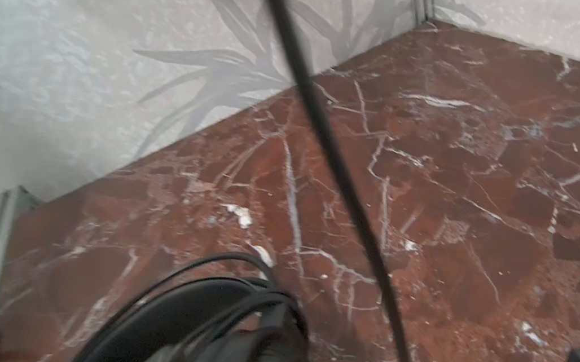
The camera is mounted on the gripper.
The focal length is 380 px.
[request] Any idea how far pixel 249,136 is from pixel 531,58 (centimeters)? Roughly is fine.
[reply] 42 centimeters.
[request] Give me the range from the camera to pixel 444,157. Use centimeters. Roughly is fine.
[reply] 40 centimeters.
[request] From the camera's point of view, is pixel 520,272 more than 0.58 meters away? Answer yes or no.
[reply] No.
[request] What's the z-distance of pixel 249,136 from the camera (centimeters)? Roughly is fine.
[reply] 55 centimeters.
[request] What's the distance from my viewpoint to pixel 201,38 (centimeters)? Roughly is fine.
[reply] 63 centimeters.
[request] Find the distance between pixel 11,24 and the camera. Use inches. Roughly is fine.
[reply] 22 inches.
